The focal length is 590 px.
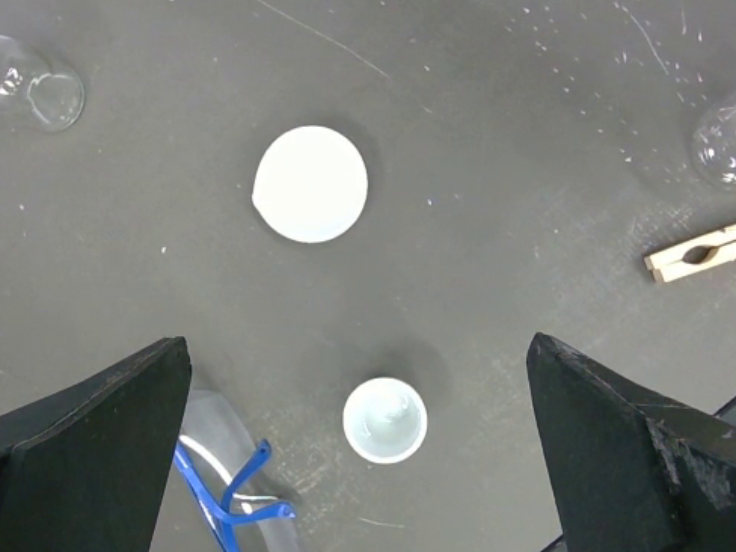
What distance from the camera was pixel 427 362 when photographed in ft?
1.14

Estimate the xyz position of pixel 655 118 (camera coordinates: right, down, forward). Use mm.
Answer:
(159, -87, 328)

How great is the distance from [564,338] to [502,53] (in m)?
0.17

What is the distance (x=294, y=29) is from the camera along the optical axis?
35.8cm

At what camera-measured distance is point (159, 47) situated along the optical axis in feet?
1.22

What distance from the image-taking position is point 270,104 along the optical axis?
14.18 inches

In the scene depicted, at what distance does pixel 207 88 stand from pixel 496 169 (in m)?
0.18

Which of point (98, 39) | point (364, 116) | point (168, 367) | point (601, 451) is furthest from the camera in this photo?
point (98, 39)

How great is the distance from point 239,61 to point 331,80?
2.38 inches

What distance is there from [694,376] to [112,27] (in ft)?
1.35

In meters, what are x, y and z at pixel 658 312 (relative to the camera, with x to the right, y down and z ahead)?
(0.161, 0.020, 0.329)

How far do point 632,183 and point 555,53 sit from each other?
85mm

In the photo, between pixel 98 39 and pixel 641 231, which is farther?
pixel 98 39

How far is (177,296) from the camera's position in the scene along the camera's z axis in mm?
370

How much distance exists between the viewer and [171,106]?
0.37 metres

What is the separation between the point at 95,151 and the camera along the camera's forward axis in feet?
1.24

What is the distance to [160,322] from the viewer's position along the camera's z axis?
37.2 centimetres

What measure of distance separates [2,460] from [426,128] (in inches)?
12.02

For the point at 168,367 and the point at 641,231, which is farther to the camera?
the point at 641,231

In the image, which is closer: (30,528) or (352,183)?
(30,528)

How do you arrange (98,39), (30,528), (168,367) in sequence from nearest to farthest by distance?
(30,528)
(168,367)
(98,39)

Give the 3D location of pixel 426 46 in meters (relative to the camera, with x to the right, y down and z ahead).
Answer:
(0.034, -0.135, 0.346)

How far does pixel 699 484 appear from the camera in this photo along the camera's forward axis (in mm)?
75
